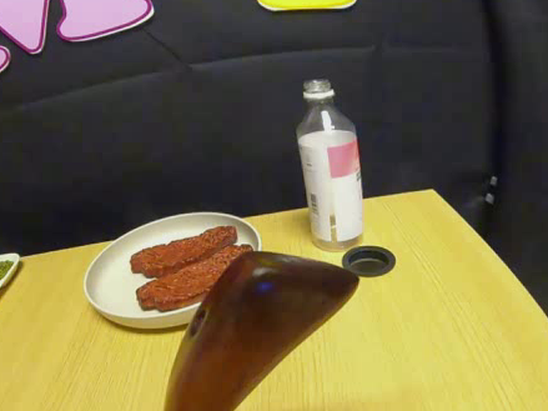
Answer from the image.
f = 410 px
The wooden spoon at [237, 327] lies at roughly eighty-six millimetres from the camera.
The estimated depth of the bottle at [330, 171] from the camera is three hundred seventy-six millimetres.
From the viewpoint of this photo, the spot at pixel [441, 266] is three hundred sixty millimetres away.
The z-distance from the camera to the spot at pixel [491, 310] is two hundred ninety-five millimetres.
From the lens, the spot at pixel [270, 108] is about five hundred eighty-one millimetres away.
